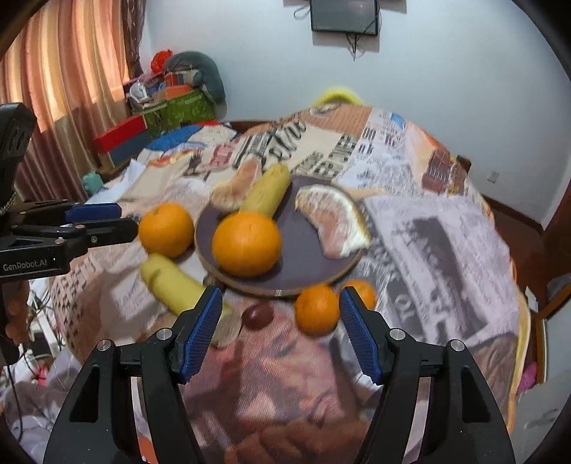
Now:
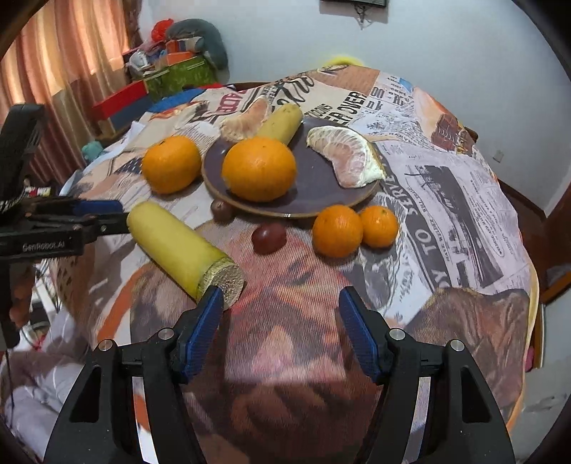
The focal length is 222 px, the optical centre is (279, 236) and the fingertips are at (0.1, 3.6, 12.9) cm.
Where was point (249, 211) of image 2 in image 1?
[237, 289]
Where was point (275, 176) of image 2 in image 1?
[260, 255]
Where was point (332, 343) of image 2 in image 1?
[308, 407]
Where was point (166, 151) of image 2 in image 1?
[160, 221]
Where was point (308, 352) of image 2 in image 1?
[286, 414]
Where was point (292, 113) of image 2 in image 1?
[280, 176]
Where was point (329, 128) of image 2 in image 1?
[316, 189]
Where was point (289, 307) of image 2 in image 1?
[272, 377]
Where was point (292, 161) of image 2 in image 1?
[277, 238]
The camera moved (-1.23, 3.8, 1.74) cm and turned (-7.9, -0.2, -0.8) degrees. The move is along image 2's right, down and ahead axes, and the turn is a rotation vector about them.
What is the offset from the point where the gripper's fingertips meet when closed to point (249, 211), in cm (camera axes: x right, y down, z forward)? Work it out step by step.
Same point in image 1: (237, 289)
Lens distortion: small
Corrected for the turn = (237, 289) rotated by (7.9, 0.2, 0.8) degrees = (238, 257)
Shift in y = 257 − 211 = 46 px
Pixels from centre = 257 − 236 = 21 px
Depth = (focal length × move down − pixels from centre × move ahead) ÷ shift = (222 × 3.8 − 21 × 1.74) ÷ 46 = (843.6 − 36.54) ÷ 46 = 807.06 ÷ 46 = 17.5 cm
Right of the camera = (x − centre x) × depth ÷ focal length = (249 − 279) × 17.5 ÷ 222 = -2.4 cm
Down from the camera = (y − centre y) × depth ÷ focal length = (211 − 236) × 17.5 ÷ 222 = -2.0 cm
Offset = (right, down, depth) − fingertips = (-2.4, -2.0, 17.5) − (0.1, 3.6, 12.9) = (-2.5, -5.6, 4.6) cm
If I closed now, would that point be between the fingertips? no
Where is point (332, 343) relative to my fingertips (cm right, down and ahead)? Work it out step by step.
Same point in image 1: (308, 407)
Lens distortion: noticeable, but triangulation still works here
Corrected for the turn = (308, 407) rotated by (7.9, 0.2, 0.8) degrees = (304, 363)
Shift in x = 304 − 332 = -28 px
Pixels from centre = 304 − 279 = 25 px
Depth = (focal length × move right − pixels from centre × move ahead) ÷ shift = (222 × (-1.23) − 25 × 1.74) ÷ (-28) = (-273.06 − 43.5) ÷ (-28) = -316.56 ÷ (-28) = 11.3 cm
Right of the camera ≈ 3.1 cm
Down from the camera ≈ 6.1 cm
Offset = (right, down, depth) − fingertips = (3.1, 6.1, 11.3) − (0.1, 3.6, 12.9) = (3.0, 2.5, -1.6) cm
If I closed now, would that point be between the fingertips? no
